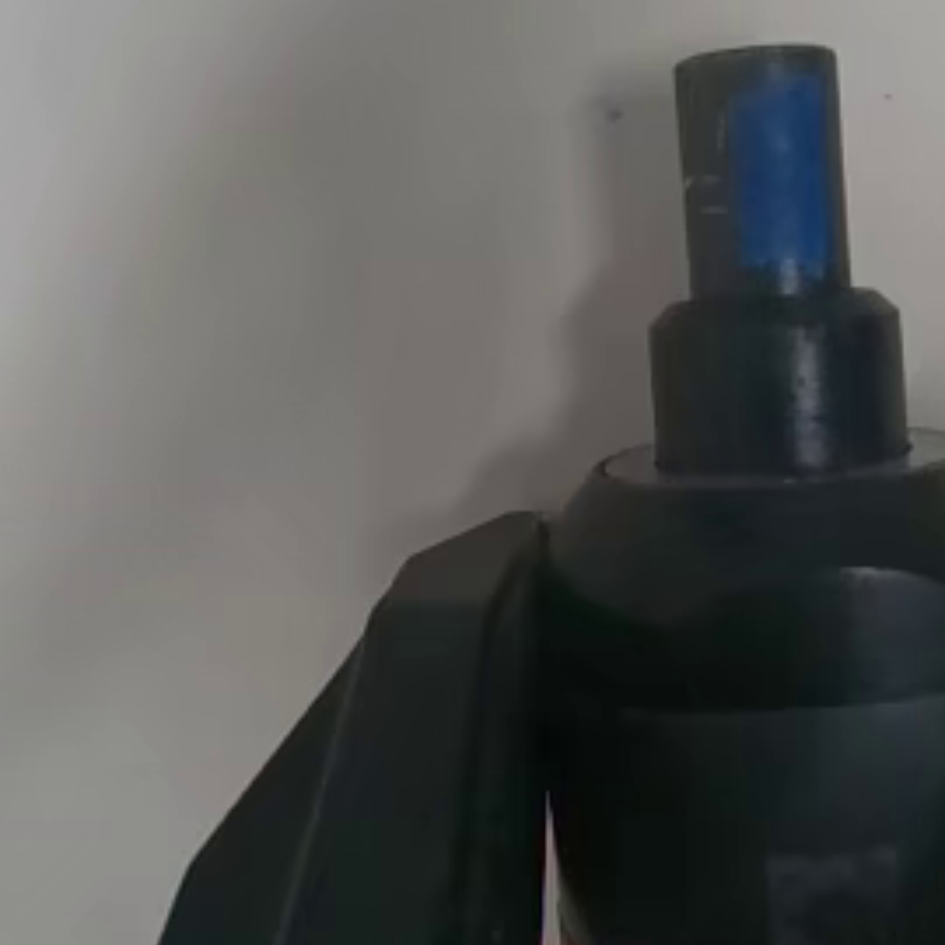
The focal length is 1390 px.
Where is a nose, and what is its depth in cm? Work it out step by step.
Position in the image: (768, 236)
Edges: (778, 47), (778, 474)
Size in the image = 474 − 47 = 427 px
Actual size ≈ 2.5 cm
Distance = focal length × actual size / size in the image = 1390 × 2.5 / 427 = 8.1 cm
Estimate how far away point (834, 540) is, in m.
0.077
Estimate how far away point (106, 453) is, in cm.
10.5
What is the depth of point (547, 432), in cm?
10.4
